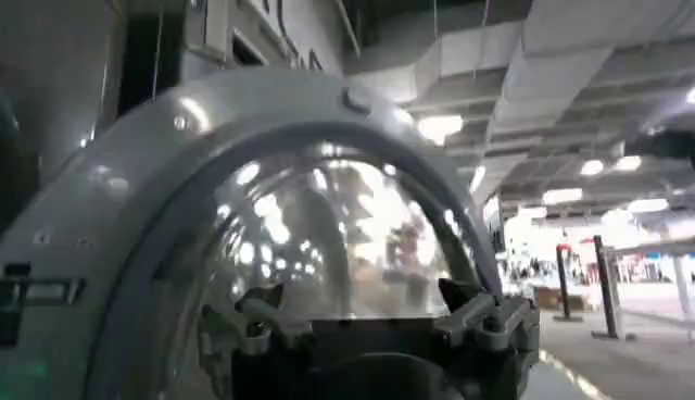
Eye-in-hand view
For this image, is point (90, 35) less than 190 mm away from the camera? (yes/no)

no

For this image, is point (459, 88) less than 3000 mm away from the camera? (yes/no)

no

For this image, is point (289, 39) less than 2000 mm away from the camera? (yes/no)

no

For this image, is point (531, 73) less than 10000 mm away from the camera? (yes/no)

yes

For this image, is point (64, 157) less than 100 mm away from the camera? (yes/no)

no

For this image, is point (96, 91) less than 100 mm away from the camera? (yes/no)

no

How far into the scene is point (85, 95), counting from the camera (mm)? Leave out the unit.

285

